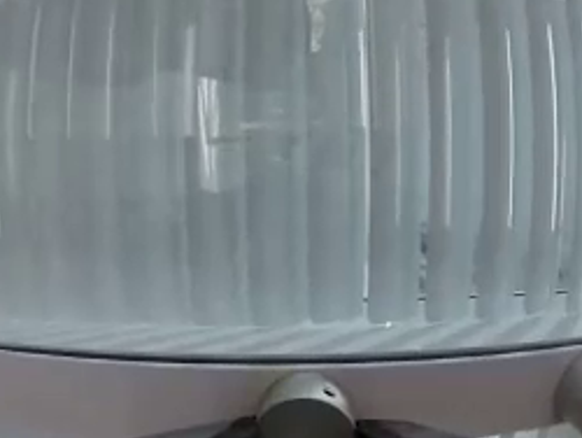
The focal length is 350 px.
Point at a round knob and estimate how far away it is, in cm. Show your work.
Location: (303, 427)
Endpoints: (259, 428), (355, 428)
Size in the image = 355 − 259 = 96 px
Physical size ≈ 3.1 cm
Depth = focal length × physical size / size in the image = 350 × 3.1 / 96 = 11.3 cm
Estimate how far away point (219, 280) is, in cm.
12.9
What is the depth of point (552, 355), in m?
0.117
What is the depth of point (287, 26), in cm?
12.0
